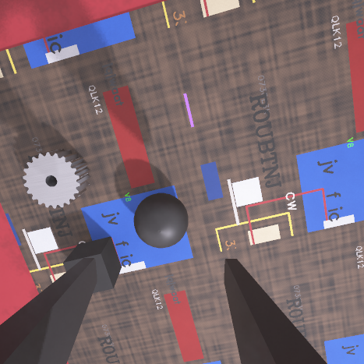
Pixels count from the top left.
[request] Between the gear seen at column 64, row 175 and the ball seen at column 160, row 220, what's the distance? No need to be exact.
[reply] 74 millimetres
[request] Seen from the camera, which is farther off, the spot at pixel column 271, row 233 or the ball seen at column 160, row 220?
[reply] the spot at pixel column 271, row 233
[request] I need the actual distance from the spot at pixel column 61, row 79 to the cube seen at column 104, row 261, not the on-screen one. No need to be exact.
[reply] 136 millimetres
